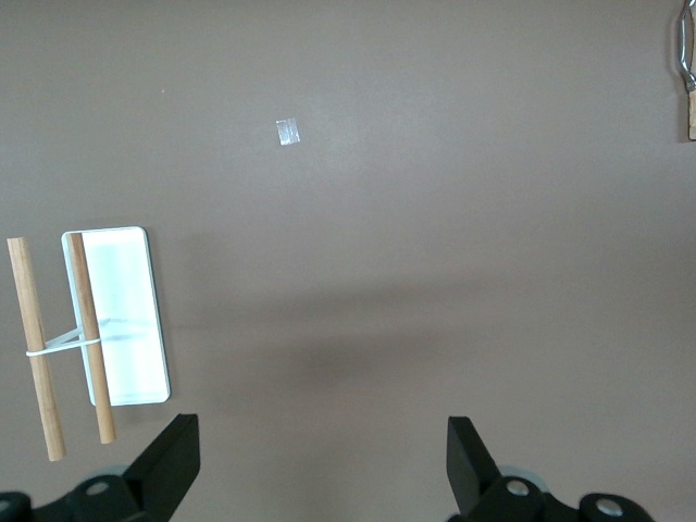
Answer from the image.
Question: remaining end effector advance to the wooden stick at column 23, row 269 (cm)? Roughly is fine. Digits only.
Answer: 25

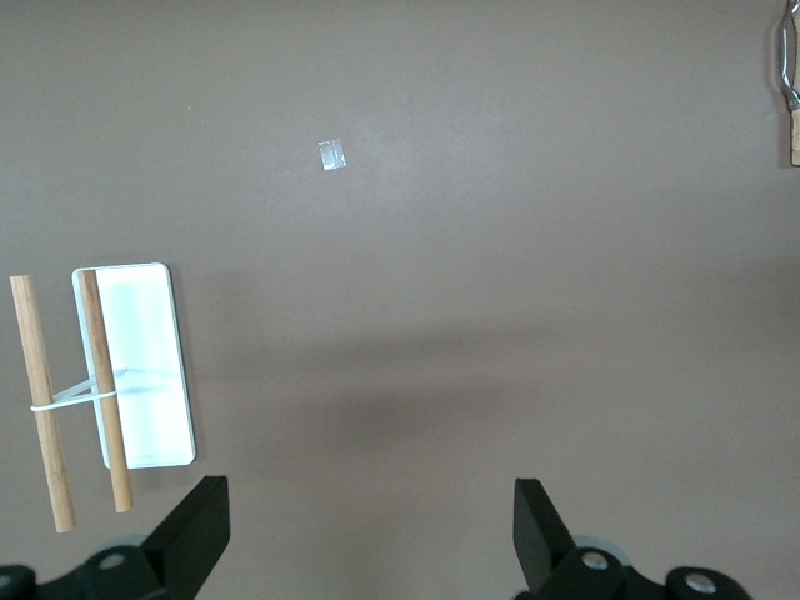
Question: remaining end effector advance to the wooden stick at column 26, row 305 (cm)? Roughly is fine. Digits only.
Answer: 25

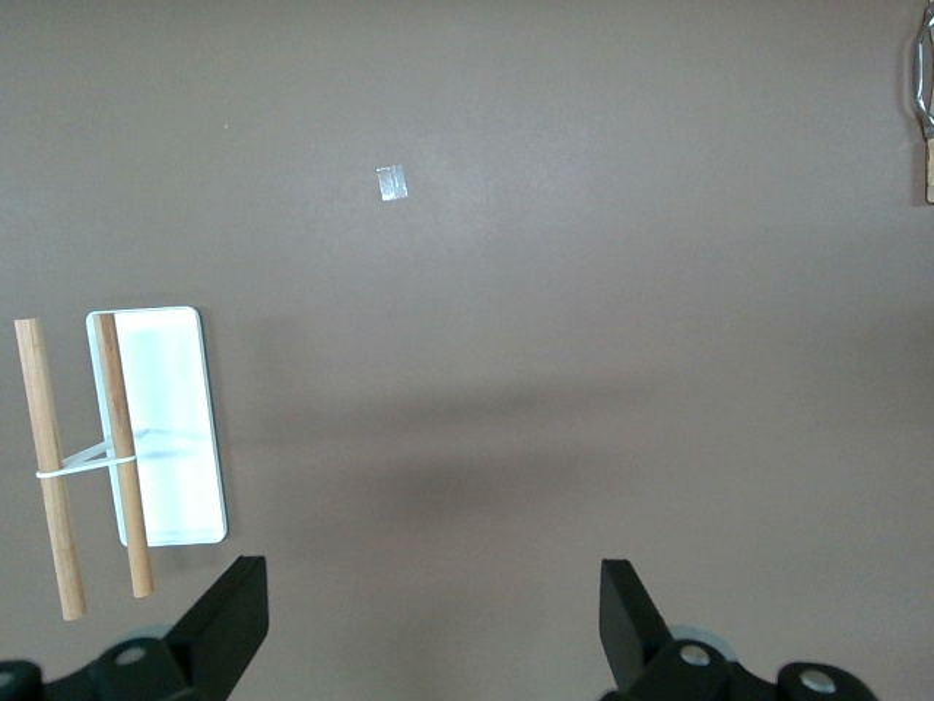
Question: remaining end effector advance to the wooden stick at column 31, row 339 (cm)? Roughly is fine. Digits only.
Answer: 25

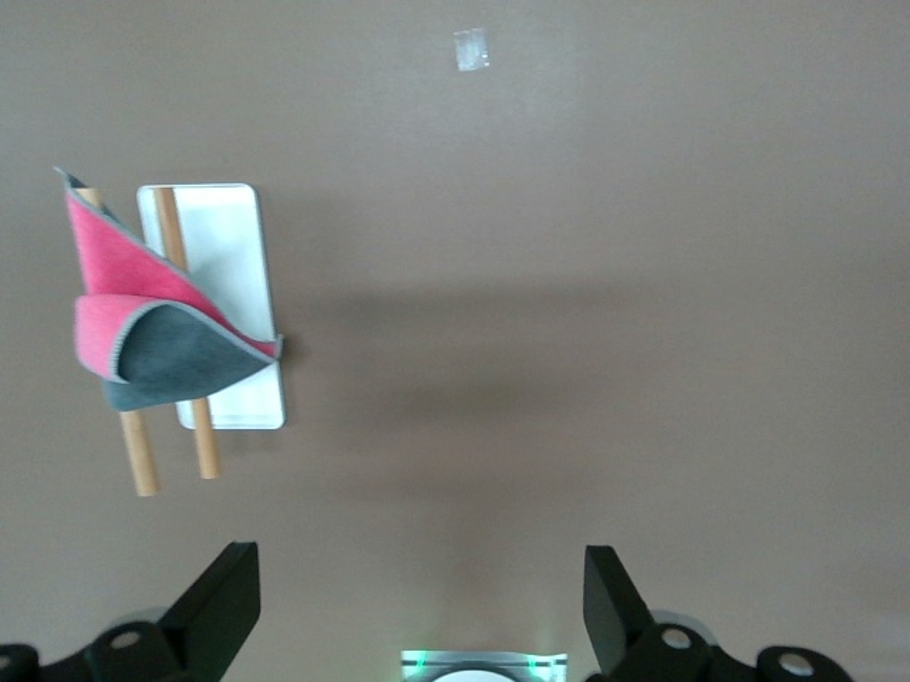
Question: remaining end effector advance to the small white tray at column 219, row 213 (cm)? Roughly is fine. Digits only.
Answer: 35

